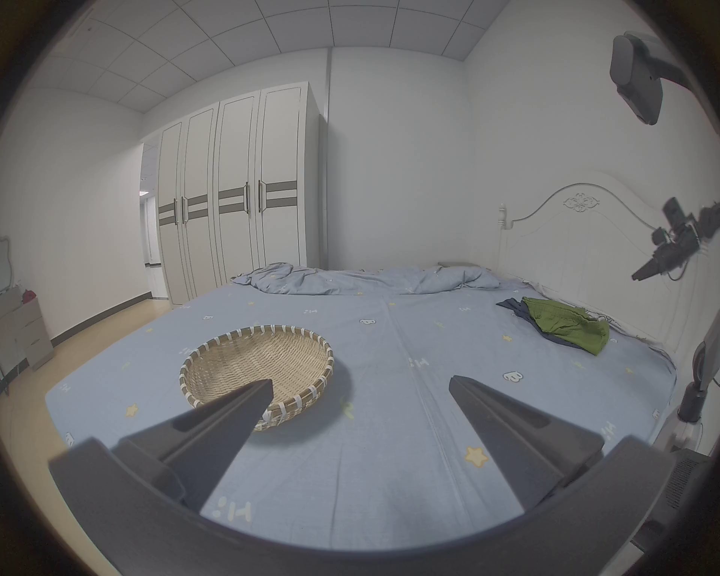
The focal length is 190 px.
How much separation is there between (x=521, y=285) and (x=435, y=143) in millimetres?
1558

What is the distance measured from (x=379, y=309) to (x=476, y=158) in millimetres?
1951

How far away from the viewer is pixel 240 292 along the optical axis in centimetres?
91.9

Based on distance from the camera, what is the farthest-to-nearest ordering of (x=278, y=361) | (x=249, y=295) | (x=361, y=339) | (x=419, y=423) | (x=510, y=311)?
(x=249, y=295) → (x=510, y=311) → (x=361, y=339) → (x=278, y=361) → (x=419, y=423)

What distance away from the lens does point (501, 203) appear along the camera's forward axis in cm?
128.3

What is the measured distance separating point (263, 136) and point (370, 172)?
0.990m

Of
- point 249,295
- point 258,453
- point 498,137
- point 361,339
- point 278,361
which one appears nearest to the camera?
point 258,453

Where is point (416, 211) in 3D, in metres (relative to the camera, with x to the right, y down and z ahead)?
(0.539, -0.746, 1.791)

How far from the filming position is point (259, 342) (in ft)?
1.393

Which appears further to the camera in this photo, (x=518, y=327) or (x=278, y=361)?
(x=518, y=327)

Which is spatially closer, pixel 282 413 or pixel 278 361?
pixel 282 413

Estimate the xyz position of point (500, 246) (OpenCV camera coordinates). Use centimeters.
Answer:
(111.4, -32.8, 134.0)

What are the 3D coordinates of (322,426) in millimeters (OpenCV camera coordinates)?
(-62, 222, 265)

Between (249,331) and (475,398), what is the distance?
1.538 ft

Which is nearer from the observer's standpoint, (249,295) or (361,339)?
(361,339)

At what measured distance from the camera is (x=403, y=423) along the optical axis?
0.896ft

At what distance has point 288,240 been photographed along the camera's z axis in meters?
1.360

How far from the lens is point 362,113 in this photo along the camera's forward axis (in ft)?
4.941

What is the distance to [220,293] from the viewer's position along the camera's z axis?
89.6 cm

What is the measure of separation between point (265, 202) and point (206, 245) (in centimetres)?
65.3

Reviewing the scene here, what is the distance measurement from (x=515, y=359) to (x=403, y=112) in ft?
7.245

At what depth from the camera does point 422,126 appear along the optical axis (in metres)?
1.537

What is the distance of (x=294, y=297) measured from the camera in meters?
0.861
